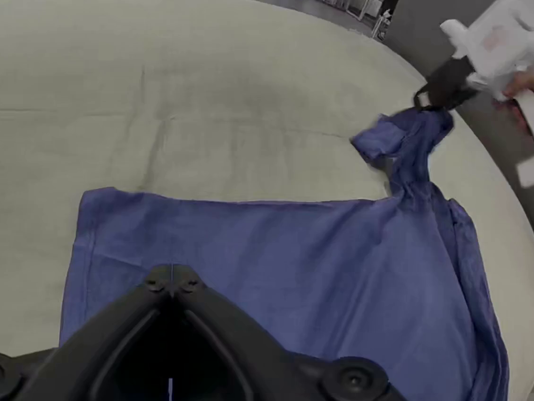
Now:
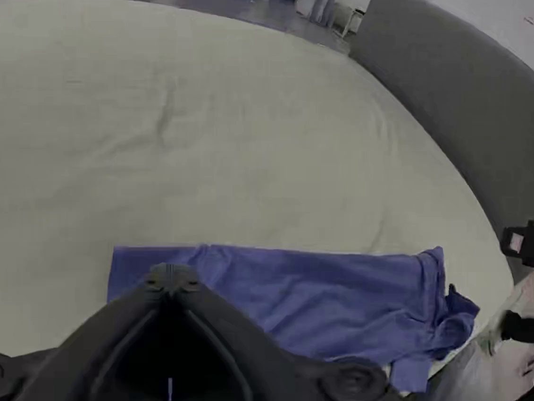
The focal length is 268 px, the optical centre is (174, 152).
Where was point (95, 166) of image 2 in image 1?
[14, 298]
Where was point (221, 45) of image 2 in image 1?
[240, 32]
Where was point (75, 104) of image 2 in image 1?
[1, 154]
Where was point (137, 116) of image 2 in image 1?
[98, 176]
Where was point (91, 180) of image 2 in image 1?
[6, 330]
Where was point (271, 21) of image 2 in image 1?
[284, 3]
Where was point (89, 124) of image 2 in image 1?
[14, 199]
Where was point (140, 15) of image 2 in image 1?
out of view
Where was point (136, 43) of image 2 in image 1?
[119, 35]
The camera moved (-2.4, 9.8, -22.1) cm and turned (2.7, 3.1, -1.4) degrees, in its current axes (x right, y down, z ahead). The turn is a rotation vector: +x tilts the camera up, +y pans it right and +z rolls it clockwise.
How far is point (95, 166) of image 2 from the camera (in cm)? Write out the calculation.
Same point in image 1: (14, 298)
Lens distortion: too large to triangulate
Estimated depth ≈ 37.2 cm
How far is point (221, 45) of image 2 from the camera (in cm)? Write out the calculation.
Same point in image 1: (240, 32)
Lens distortion: too large to triangulate
Estimated depth ≈ 86.1 cm
